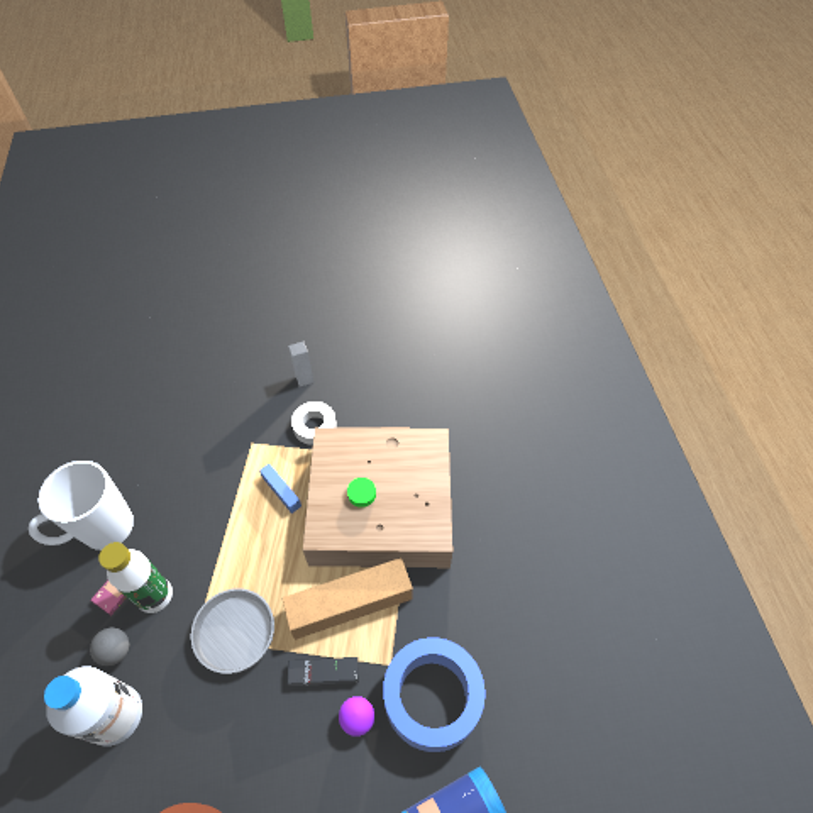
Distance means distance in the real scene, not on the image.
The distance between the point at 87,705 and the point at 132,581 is 131 mm.
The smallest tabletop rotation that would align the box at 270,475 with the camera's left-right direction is 49 degrees.
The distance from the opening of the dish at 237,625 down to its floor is 14 mm.
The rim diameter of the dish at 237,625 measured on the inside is 95 mm.
